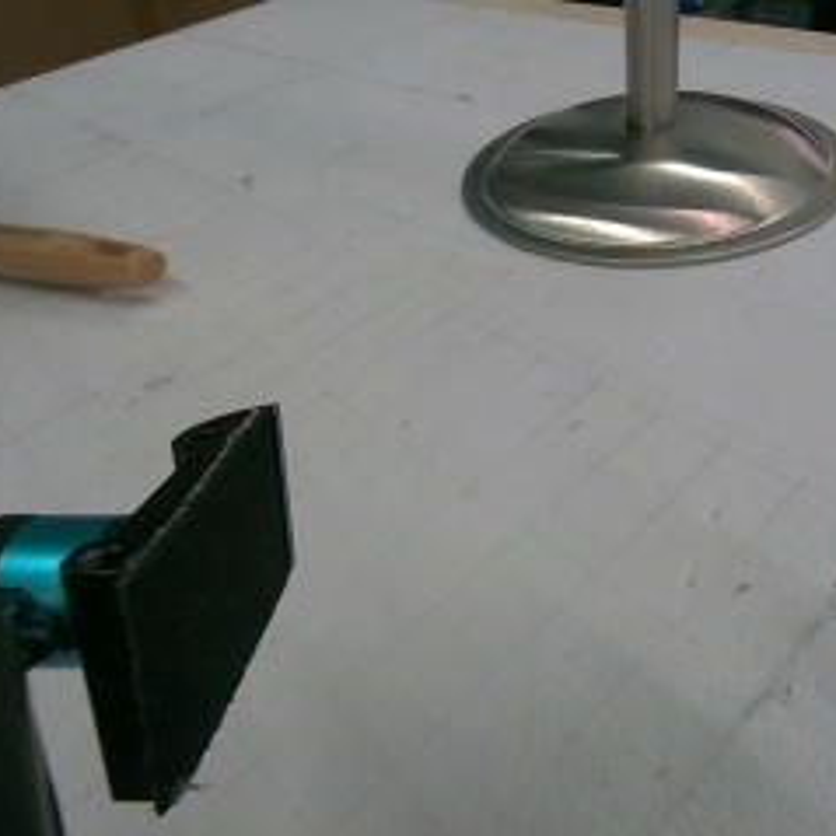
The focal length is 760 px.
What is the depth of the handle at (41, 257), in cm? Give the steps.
Actual span ≈ 2.0 cm
Opposite edges: (38, 285), (44, 230)
Span in the image = √((44 - 38)² + (285 - 230)²) = 55 px
Depth = focal length · actual span / span in the image = 760 · 2.0 / 55 = 27.6 cm
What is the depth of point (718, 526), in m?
0.164
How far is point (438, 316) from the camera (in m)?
0.239
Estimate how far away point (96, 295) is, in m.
0.277
